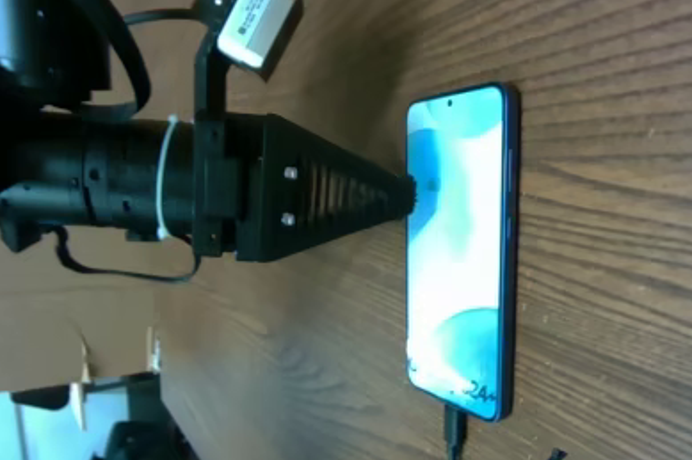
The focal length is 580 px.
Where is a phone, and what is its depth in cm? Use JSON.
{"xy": [463, 128], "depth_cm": 27.1}
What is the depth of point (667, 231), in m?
0.203
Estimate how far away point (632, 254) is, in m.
0.216
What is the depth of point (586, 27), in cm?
22.2
